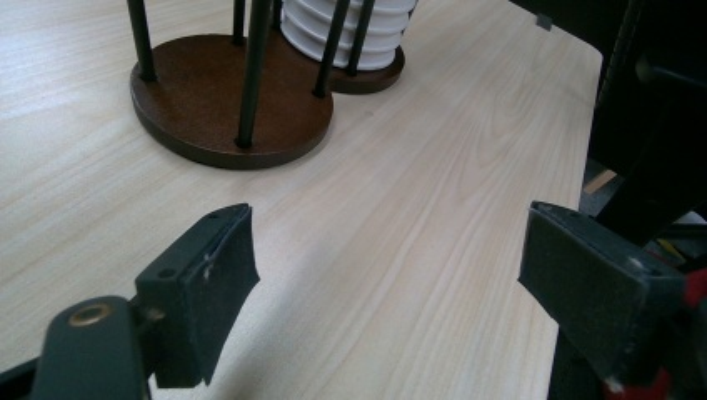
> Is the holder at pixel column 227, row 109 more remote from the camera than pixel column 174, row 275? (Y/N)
Y.
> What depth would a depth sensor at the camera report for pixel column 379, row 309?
6.2 inches.
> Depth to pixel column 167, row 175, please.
6.5 inches.
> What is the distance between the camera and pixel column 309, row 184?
7.4 inches.
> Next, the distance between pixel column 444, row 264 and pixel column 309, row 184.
3.1 inches.
